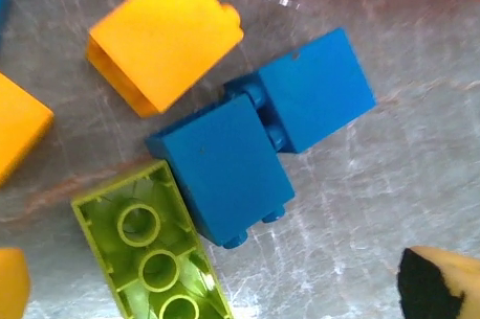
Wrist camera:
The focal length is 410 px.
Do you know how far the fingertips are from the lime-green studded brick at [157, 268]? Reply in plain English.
Around 5.0 centimetres to the lime-green studded brick at [157, 268].

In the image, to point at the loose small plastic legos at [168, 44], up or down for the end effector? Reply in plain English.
Camera frame says up.

